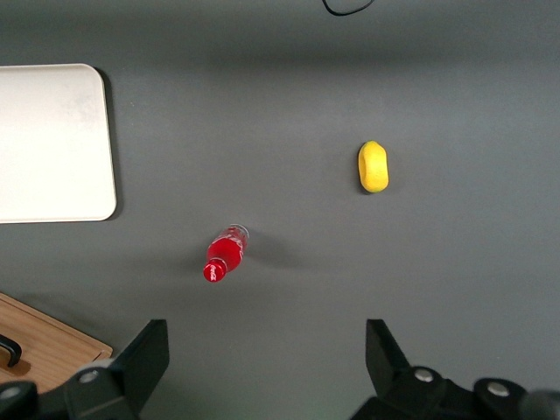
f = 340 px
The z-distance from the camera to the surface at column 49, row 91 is 57.8 centimeters.
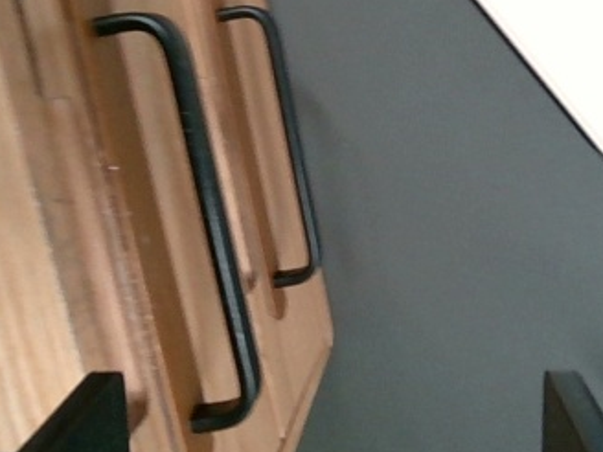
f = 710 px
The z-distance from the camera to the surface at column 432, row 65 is 51.0 centimeters.
